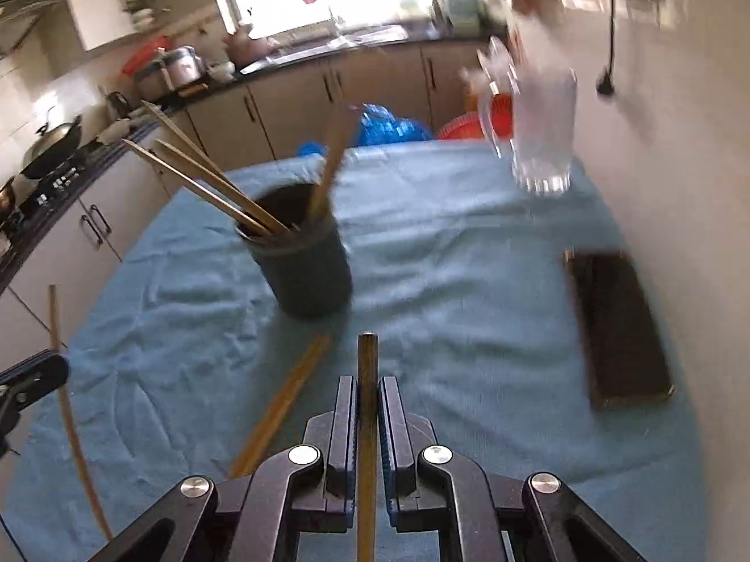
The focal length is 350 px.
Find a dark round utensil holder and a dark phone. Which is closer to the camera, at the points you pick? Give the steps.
Dark round utensil holder: at (303, 263), depth ≈ 26.6 cm
Dark phone: at (625, 358), depth ≈ 21.5 cm
Comparison: 21.5 < 26.6
Answer: dark phone
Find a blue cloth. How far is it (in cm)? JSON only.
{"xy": [186, 345], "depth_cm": 32.5}
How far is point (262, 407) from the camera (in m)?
0.266
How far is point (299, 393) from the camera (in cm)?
26.8
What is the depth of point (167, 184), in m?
1.280
